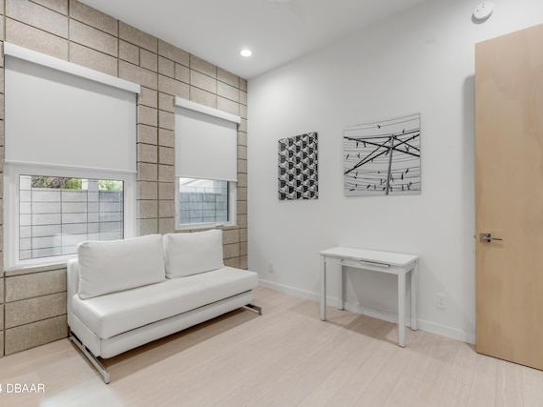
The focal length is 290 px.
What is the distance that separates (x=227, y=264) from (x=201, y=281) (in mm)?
1143

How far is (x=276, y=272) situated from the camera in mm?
3875

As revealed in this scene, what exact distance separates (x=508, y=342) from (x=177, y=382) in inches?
93.5

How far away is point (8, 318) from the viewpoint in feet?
7.34

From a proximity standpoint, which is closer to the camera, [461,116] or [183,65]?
[461,116]

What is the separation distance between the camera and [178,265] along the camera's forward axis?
296 cm

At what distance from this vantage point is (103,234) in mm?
2924

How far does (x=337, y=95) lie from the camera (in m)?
3.26

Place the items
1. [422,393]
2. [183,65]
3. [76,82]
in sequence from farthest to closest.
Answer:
[183,65]
[76,82]
[422,393]

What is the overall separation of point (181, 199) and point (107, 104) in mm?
1266

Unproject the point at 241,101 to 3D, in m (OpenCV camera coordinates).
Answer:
(-0.42, -1.46, 4.13)

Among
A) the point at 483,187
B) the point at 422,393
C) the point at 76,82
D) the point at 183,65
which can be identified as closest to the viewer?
the point at 422,393

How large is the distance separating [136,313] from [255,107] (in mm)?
3017

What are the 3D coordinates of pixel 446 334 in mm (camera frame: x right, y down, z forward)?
(1518, 1137, 2515)

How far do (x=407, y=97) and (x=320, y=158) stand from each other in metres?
1.08

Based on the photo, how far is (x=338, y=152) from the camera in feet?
10.7

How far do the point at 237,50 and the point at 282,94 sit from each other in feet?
2.52

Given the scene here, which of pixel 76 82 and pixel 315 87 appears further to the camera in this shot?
pixel 315 87

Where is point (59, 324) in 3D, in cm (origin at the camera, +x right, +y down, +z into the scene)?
(-183, 104, 251)

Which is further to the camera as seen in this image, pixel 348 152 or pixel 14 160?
pixel 348 152

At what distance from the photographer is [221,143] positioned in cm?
389

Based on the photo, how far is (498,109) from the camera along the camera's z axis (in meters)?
2.14

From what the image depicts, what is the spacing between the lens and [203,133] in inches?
145
